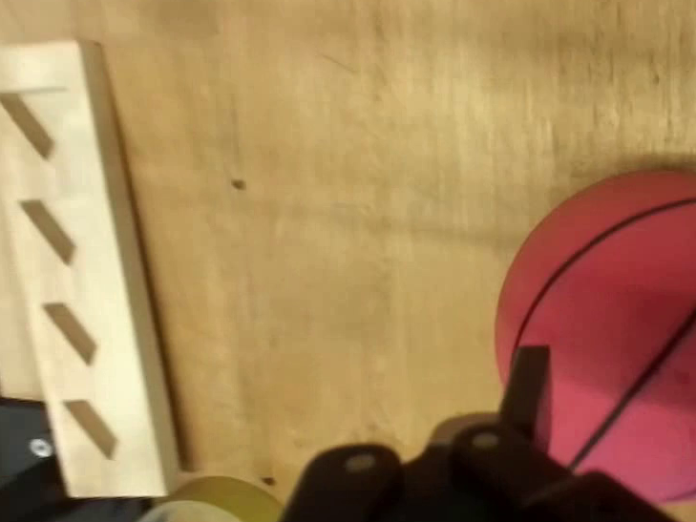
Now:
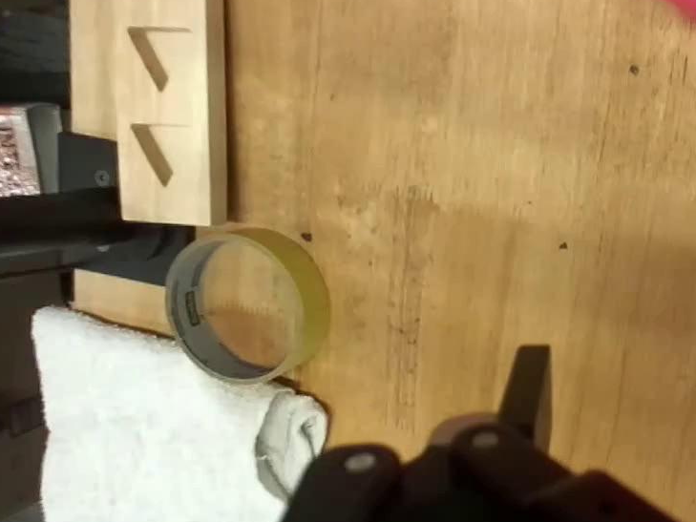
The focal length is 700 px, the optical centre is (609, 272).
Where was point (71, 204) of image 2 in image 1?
[14, 492]
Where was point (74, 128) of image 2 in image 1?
[3, 396]
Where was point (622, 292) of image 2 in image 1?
hidden
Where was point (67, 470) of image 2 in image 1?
out of view
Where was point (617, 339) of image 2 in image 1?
out of view
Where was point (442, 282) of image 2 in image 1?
hidden
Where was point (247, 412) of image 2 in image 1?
out of view
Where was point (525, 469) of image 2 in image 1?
on the gripper
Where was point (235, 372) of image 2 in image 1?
out of view
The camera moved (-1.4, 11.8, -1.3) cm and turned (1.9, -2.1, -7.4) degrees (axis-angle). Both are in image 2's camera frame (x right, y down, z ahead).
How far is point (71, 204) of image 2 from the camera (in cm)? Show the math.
Same point in image 1: (14, 492)
Lens distortion: small
Without the rotation = (14, 492) rotated by (-1.9, 2.1, 7.4) degrees = (28, 435)
Shift in y = 435 - 204 = 231 px
Pixels from centre = 435 - 272 = 163 px
Depth = (focal length × move down - pixels from centre × move ahead) / shift = (700 × 11.8 - 163 × (-1.3)) / 231 = (8260 - (-211.9)) / 231 = 8471.9 / 231 = 36.7 cm
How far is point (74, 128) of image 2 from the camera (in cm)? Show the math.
Same point in image 1: (3, 396)
Lens distortion: small
Without the rotation = (3, 396) rotated by (-1.9, 2.1, 7.4) degrees = (32, 340)
Shift in y = 340 - 128 = 212 px
Pixels from centre = 340 - 272 = 68 px
Depth = (focal length × move down - pixels from centre × move ahead) / shift = (700 × 11.8 - 68 × (-1.3)) / 212 = (8260 - (-88.4)) / 212 = 8348.4 / 212 = 39.4 cm
